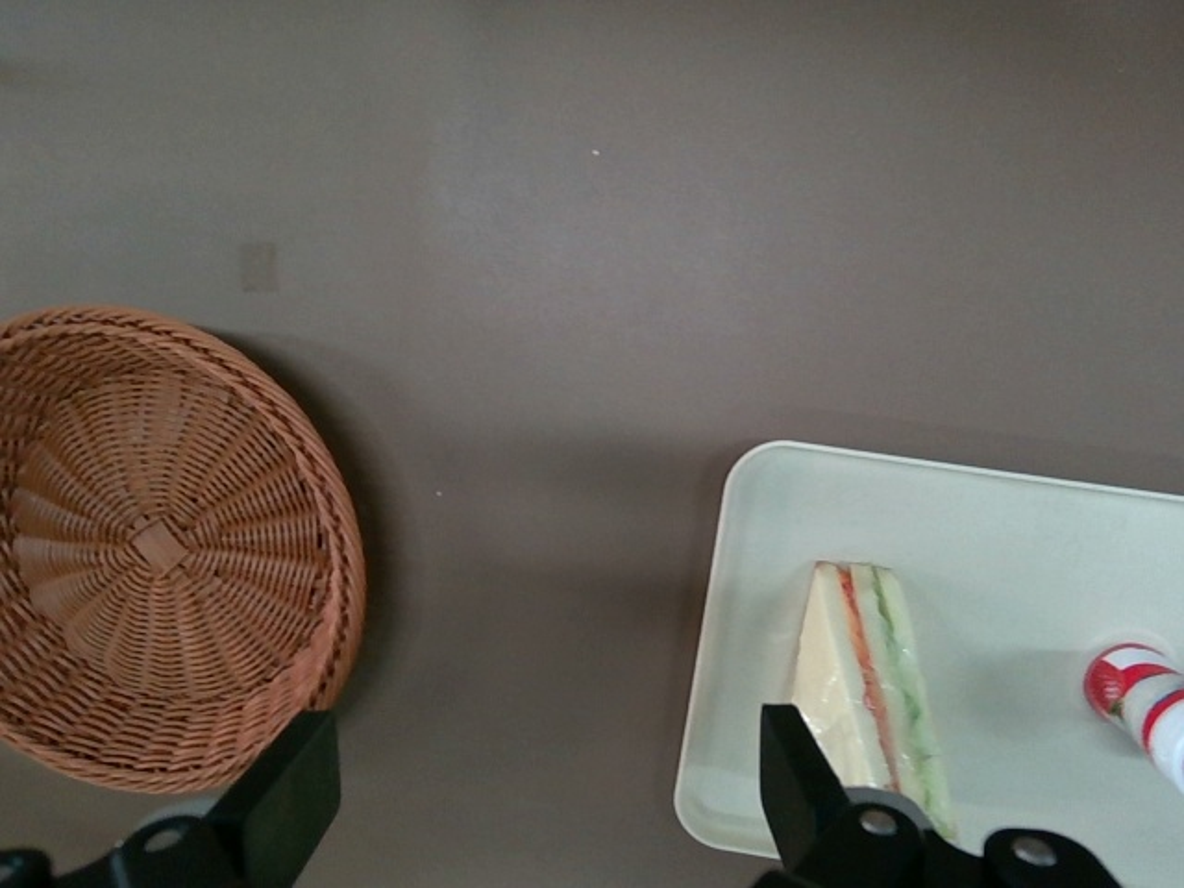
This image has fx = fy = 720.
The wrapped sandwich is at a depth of 38 cm.
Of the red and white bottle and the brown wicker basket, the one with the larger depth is the brown wicker basket.
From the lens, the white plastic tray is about 42 cm away.
